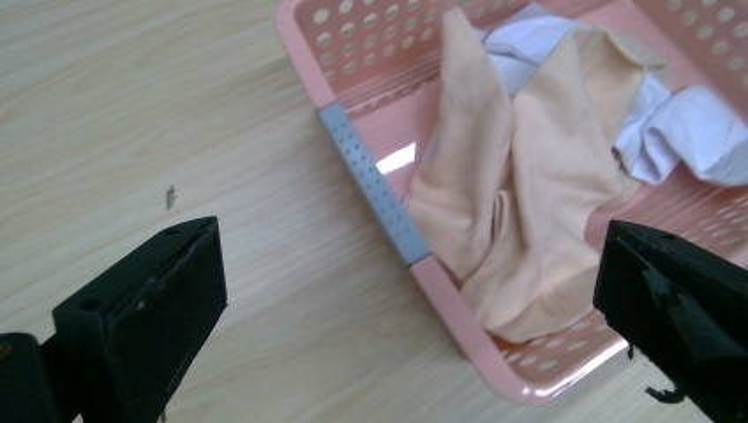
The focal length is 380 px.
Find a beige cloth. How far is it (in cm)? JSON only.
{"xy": [521, 171], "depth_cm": 21.1}
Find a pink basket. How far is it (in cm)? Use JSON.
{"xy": [362, 43], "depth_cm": 23.6}
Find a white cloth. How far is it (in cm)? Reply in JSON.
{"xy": [681, 127], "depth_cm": 24.5}
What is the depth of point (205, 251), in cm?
8.1
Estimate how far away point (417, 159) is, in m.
0.254
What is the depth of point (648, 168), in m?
0.244
